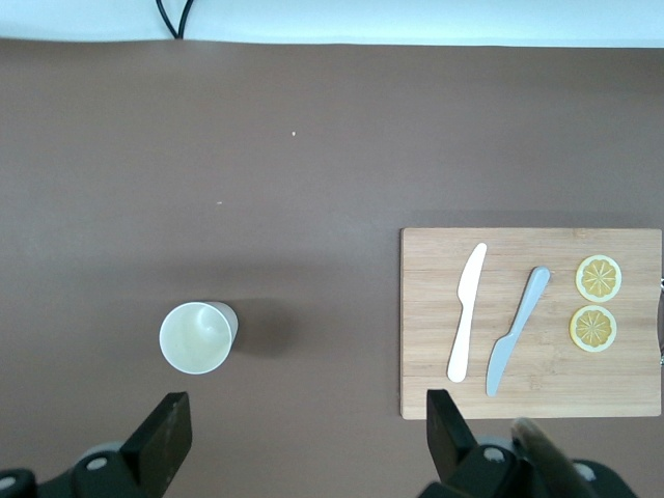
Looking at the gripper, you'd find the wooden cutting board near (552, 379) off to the right in this shot.
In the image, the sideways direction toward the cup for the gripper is left.
